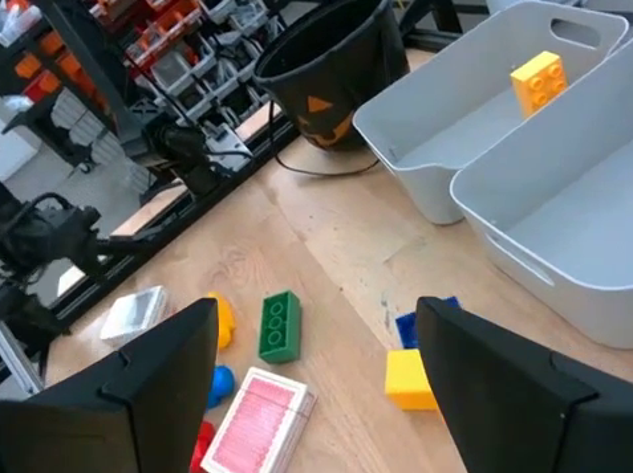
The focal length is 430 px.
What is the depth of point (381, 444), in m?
0.296
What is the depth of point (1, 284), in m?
0.431
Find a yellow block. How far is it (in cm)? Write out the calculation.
Location: (409, 392)
Edges: (411, 350), (411, 410)
Span in pixels = 410 - 350 = 60 px
Actual span ≈ 4.1 cm
Distance = focal length * actual span / span in pixels = 430 * 4.1 / 60 = 29.4 cm
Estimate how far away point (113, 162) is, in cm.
268.3
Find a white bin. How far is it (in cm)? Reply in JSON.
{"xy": [435, 119], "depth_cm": 45.4}
